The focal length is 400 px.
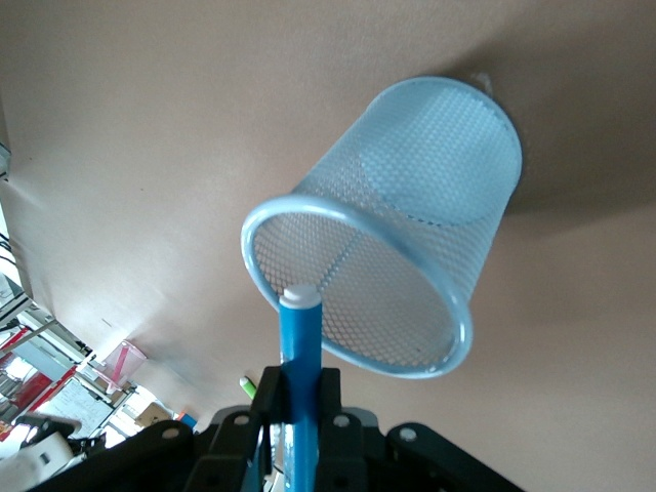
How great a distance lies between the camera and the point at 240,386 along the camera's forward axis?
2.483ft

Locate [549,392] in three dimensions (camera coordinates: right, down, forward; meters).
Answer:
(0.157, 0.103, 0.281)

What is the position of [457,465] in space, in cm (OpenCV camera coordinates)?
(3.1, 5.4, 9.7)

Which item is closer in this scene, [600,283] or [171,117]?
[600,283]

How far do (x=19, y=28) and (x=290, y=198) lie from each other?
0.331 metres

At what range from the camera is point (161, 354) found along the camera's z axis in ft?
3.053

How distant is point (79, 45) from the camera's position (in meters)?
0.282

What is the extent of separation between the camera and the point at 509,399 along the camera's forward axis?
0.313 meters

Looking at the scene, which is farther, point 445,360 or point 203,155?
point 203,155

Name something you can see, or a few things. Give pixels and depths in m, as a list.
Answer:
- marker (299,339): 0.139 m

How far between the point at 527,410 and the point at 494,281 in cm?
14.6

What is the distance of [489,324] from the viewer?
10.40 inches

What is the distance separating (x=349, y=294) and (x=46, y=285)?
48.83 inches

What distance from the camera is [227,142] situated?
0.892ft

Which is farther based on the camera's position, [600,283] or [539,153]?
[600,283]

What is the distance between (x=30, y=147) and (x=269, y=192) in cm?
36.1

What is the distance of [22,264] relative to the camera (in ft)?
3.558

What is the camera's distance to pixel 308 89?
0.208 meters
